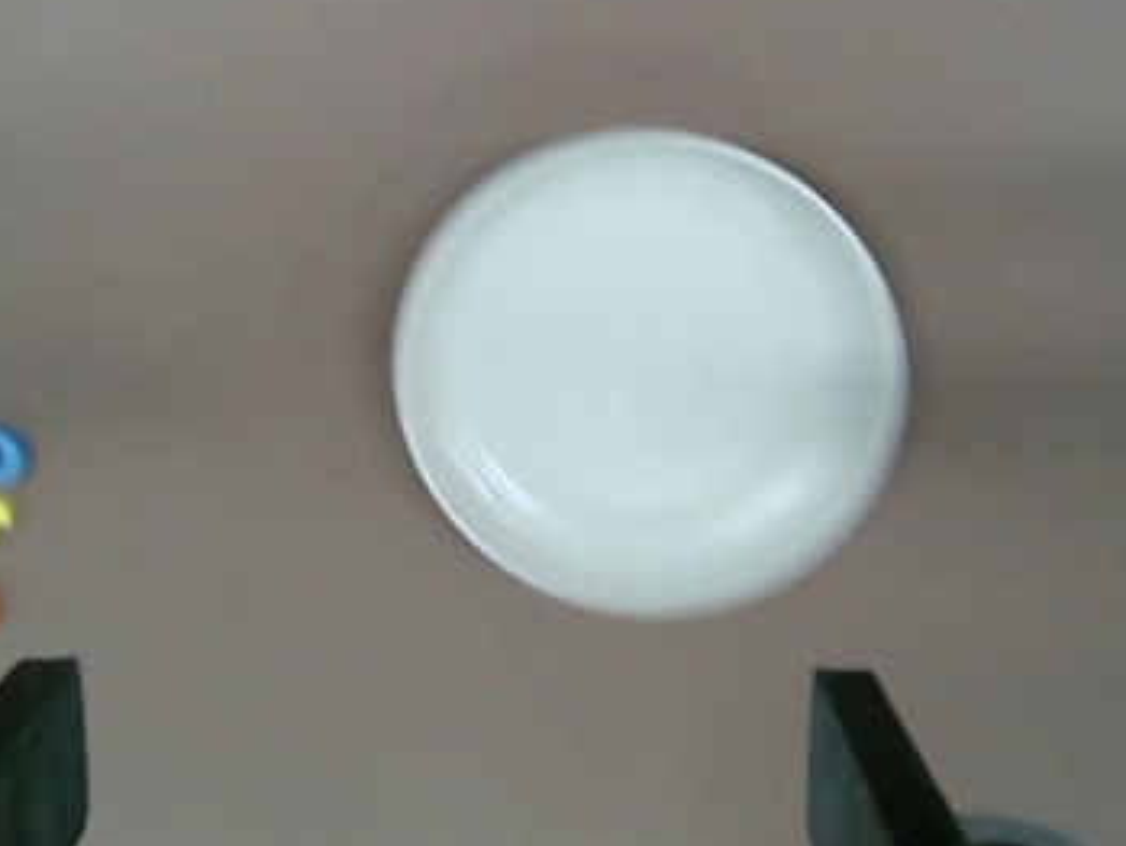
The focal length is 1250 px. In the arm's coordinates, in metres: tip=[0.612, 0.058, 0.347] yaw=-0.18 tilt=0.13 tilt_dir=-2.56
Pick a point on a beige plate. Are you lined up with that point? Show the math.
Beige plate: pixel (650, 372)
Spot straight below the gripper: (586, 214)
Error right in the picture ≈ 0.025 m
Error up in the picture ≈ -0.067 m
Picture right, in the arm's axes = (cos(yaw), sin(yaw)) = (cos(-0.18), sin(-0.18)) = (0.984, -0.179)
Picture up, in the arm's axes = (-sin(yaw), cos(yaw)) = (0.179, 0.984)
Move = error right · picture right + error up · picture up = 0.025 · (0.984, -0.179) + (-0.067) · (0.179, 0.984) = (0.013, -0.070) m
Target = tip + move = (0.612, 0.058) + (0.013, -0.070) = (0.625, -0.012) m
Distance to move = √(0.013² + (-0.070)²) = 0.071 m
Lined up (within 0.02 m)? 0.071 ≥ 0.02, so no
